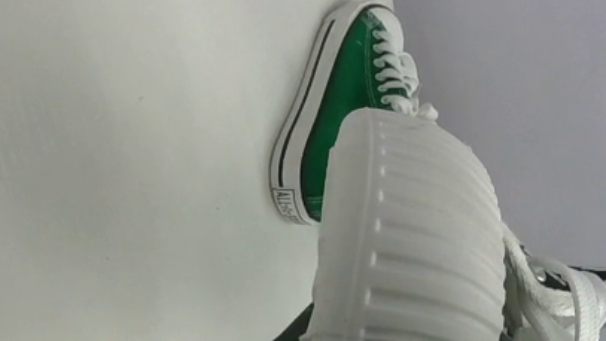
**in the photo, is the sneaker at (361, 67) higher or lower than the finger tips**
higher

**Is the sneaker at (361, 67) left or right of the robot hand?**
left

